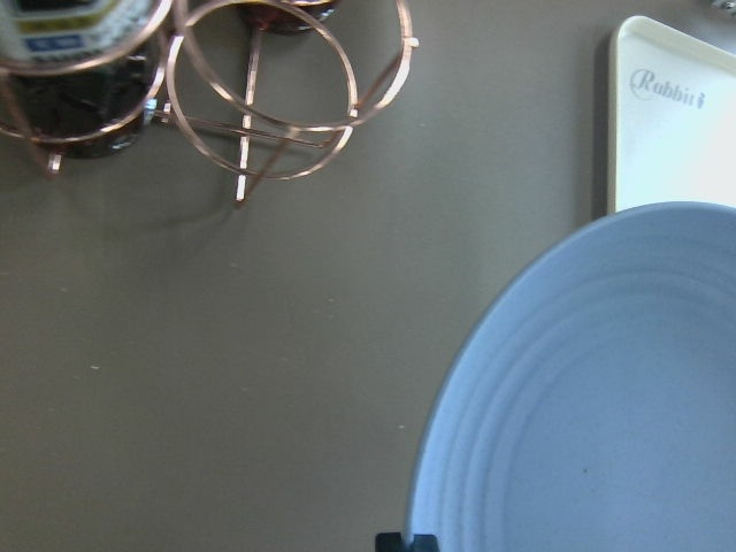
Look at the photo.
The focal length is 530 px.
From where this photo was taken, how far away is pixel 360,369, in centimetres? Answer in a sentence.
Relative to the camera, pixel 360,369 sits at a depth of 31.1 cm.
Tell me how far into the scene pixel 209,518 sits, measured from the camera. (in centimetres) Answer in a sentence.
From the viewpoint of this photo, pixel 209,518 is 27.0 cm away.
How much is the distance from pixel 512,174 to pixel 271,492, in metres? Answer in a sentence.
In the real scene, pixel 512,174 and pixel 271,492 are separated by 0.255 m, point to point.
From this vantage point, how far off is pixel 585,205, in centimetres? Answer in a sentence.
From where the picture was taken, pixel 585,205 is about 39.5 cm away.
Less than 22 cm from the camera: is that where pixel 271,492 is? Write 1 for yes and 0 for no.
0
